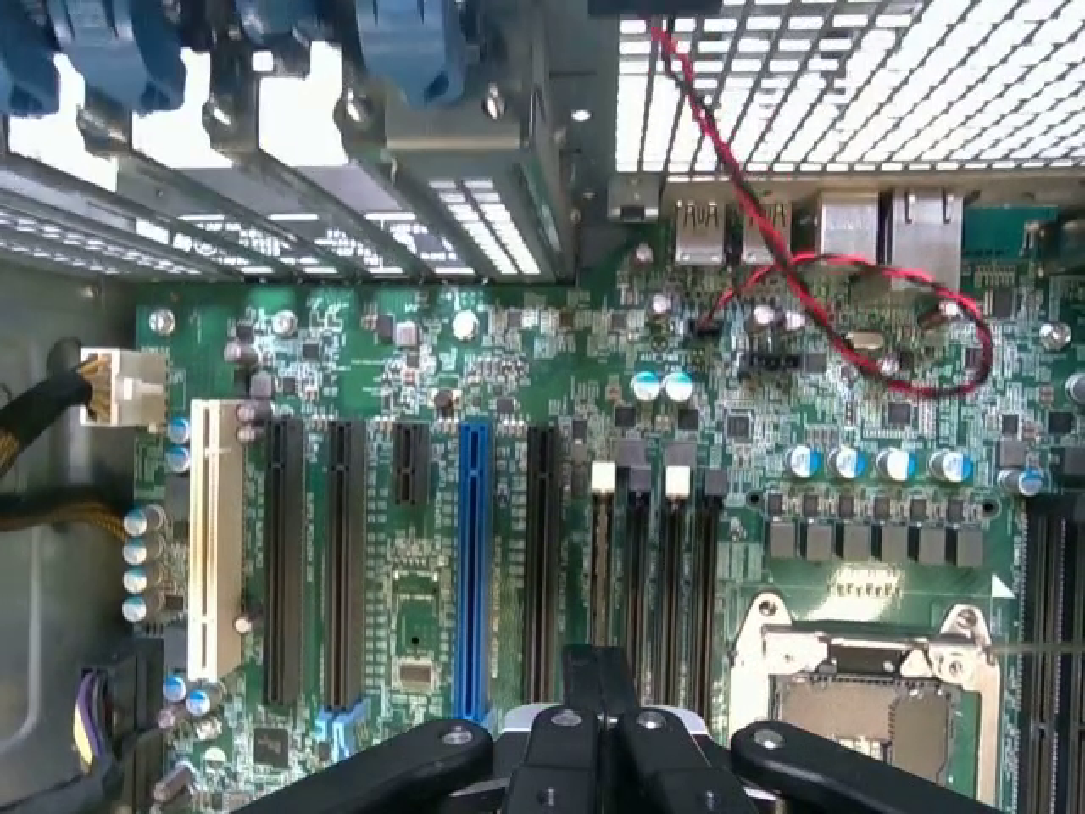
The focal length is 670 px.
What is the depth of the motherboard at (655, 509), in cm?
20.5
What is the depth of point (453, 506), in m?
0.21
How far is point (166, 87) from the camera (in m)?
0.09
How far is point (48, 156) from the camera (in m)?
0.11
